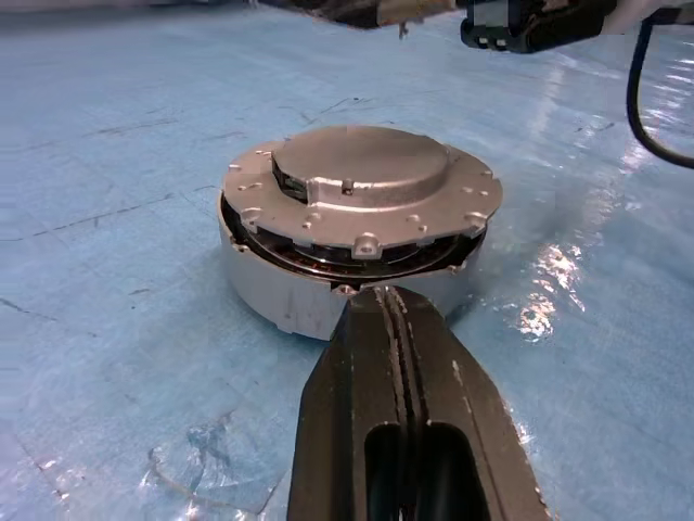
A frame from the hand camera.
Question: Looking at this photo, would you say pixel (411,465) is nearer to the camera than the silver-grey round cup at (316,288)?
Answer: Yes.

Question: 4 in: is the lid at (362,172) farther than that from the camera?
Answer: Yes.

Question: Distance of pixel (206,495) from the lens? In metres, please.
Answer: 0.103 m.

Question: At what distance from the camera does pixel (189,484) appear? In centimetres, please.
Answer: 10.5 cm.

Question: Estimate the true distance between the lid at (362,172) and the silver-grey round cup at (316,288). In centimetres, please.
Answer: 4.0 cm.

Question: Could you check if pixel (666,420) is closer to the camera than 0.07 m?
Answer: No.

